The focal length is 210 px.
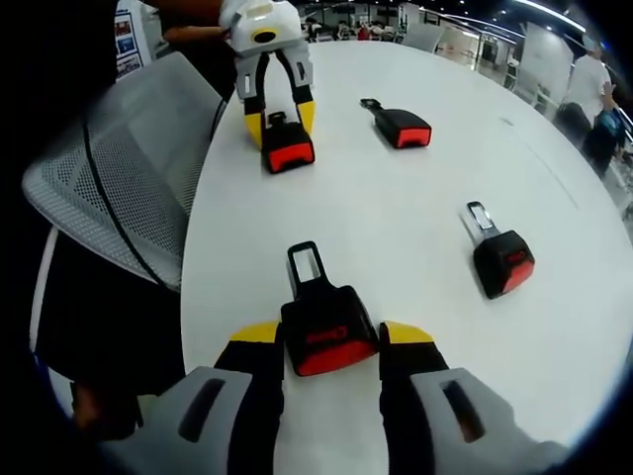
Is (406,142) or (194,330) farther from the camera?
(406,142)

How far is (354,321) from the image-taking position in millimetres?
108

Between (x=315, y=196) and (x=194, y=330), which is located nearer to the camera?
(x=194, y=330)

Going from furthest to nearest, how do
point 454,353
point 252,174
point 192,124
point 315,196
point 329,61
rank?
point 329,61
point 192,124
point 252,174
point 315,196
point 454,353

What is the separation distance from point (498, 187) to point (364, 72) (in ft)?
1.710

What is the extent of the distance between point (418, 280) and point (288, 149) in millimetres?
176

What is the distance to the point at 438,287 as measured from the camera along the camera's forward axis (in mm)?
144

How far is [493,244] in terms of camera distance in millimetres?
133

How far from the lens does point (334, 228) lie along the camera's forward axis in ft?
0.601

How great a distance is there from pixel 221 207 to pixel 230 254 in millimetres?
66

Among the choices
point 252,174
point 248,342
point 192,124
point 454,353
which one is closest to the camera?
point 248,342

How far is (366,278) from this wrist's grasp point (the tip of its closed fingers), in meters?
0.050

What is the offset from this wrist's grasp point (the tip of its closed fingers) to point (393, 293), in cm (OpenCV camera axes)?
(4.8, -1.7, 2.1)

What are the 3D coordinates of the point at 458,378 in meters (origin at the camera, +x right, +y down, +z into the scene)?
(0.046, 0.049, 0.048)

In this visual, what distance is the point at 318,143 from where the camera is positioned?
0.852 ft

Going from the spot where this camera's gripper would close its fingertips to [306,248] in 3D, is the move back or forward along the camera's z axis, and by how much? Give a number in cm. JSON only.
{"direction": "forward", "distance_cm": 4.4}

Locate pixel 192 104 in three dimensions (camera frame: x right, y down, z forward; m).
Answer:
(-0.278, -0.274, 0.316)

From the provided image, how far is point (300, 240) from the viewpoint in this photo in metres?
0.179

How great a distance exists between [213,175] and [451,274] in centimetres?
29.5

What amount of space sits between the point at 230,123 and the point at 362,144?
0.268 meters

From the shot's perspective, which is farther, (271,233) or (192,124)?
(192,124)

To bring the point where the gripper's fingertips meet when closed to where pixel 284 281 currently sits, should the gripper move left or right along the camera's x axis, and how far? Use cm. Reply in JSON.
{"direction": "left", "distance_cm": 3.5}

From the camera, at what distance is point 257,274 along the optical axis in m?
0.164

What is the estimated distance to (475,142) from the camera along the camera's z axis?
0.257 meters

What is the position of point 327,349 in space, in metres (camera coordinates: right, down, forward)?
(0.002, 0.059, 0.096)

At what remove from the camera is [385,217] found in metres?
0.185

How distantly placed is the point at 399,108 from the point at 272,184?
28.2 centimetres
